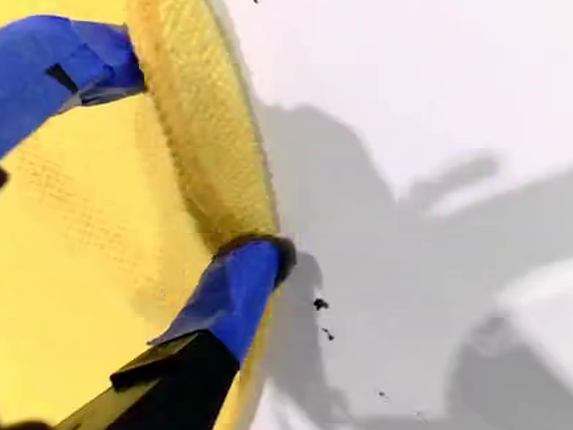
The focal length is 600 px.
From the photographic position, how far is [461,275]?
0.13 meters

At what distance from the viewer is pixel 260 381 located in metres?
0.17

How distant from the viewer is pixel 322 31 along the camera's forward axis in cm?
11.8

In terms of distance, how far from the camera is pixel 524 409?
0.438 feet

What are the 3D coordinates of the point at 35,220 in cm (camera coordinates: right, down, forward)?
(-7.4, 0.1, 18.1)

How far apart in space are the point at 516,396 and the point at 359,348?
3.7 cm

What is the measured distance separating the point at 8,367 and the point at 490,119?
7.24 inches

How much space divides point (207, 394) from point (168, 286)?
0.07m

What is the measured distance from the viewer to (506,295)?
0.12m

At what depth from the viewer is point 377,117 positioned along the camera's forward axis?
0.395 feet

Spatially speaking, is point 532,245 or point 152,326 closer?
point 532,245

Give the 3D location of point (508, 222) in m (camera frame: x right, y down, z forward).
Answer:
(0.044, 0.002, 0.118)

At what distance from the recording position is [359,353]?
0.15 meters

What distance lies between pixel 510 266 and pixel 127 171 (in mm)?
99

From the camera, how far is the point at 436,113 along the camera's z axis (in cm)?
11.5

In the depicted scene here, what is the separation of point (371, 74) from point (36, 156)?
0.10 metres

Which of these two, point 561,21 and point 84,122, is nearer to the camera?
point 561,21

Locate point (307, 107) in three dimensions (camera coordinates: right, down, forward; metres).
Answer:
(0.005, -0.023, 0.127)

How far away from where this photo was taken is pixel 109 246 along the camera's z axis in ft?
0.56

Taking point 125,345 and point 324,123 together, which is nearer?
point 324,123
